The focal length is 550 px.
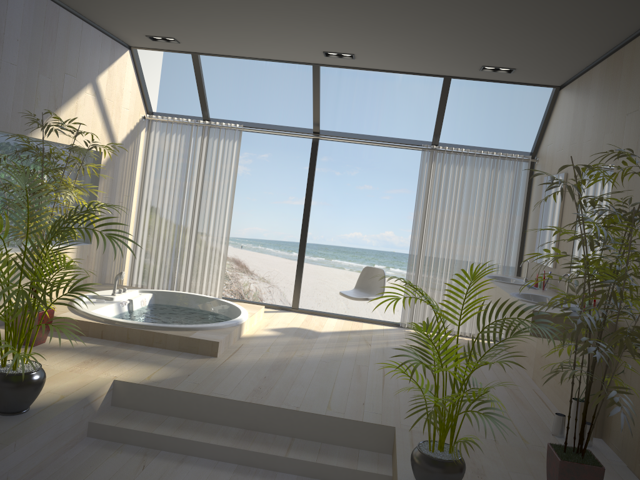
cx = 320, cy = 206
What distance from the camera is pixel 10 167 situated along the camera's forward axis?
447 centimetres

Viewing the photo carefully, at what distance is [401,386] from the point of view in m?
4.20

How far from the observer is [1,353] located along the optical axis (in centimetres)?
294

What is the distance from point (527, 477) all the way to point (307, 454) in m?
1.22

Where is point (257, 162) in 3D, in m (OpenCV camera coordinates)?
(-1.87, -1.31, 16.47)

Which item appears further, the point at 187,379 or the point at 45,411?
the point at 187,379

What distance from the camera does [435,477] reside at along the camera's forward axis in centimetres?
252

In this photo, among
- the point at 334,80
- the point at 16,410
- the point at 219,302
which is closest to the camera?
the point at 16,410

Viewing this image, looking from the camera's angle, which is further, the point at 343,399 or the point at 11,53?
the point at 11,53

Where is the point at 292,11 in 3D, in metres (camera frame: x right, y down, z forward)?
(-0.22, -1.51, 4.29)

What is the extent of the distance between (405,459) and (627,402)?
3.81ft

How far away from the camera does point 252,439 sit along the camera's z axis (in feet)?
11.0

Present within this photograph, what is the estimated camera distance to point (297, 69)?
16610mm

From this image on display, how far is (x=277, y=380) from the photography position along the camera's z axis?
3.98 metres

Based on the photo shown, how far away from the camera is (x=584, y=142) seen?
4.64m

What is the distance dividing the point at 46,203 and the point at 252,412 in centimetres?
177

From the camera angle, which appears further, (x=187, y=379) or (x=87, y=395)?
(x=187, y=379)

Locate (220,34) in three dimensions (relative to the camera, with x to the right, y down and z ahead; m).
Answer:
(-0.93, -1.61, 5.17)

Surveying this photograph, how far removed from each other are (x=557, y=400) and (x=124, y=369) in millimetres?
3164

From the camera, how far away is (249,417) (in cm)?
350

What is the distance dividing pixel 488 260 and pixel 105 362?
4.10 metres

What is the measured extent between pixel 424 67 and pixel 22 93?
11.8 feet

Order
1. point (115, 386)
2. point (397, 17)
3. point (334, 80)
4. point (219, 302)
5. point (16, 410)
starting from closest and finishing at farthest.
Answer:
point (16, 410) < point (115, 386) < point (397, 17) < point (219, 302) < point (334, 80)
